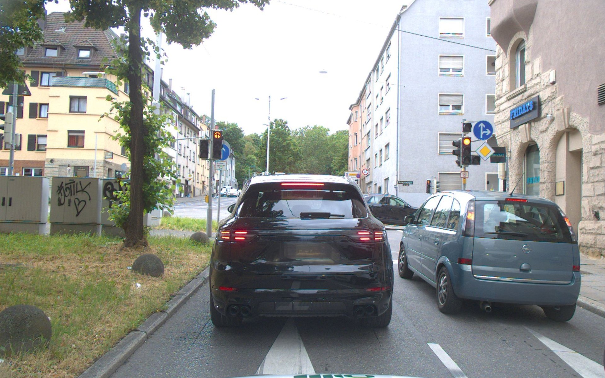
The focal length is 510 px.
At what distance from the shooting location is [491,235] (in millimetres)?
6217

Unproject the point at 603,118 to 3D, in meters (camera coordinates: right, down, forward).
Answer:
(6.86, -1.49, 11.79)

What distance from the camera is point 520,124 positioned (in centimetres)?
1569

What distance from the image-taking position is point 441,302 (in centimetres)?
674

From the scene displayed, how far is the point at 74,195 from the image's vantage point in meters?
12.3

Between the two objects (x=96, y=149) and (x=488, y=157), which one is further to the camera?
(x=96, y=149)

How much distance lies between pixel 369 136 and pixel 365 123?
3.92m

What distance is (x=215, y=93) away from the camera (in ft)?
51.3

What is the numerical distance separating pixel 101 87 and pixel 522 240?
46.7m

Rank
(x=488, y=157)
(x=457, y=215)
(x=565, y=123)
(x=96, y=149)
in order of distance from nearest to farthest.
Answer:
(x=457, y=215)
(x=565, y=123)
(x=488, y=157)
(x=96, y=149)

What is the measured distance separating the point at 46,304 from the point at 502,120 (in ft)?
51.9

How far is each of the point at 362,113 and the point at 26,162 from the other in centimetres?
3609

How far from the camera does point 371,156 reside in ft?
165

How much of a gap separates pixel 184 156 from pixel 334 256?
74.8 meters

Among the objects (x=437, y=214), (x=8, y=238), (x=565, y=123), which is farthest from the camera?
(x=565, y=123)

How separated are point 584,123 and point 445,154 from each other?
943 inches

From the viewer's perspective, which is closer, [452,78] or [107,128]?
[452,78]

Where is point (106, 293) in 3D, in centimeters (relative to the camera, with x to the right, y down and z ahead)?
(-245, 125, 620)

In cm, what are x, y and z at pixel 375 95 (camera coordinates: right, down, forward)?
(666, -839, 4974)

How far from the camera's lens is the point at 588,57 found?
40.8 ft

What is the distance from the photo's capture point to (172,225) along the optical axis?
18.1 metres

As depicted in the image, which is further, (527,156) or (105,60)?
(527,156)

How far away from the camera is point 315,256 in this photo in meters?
4.84
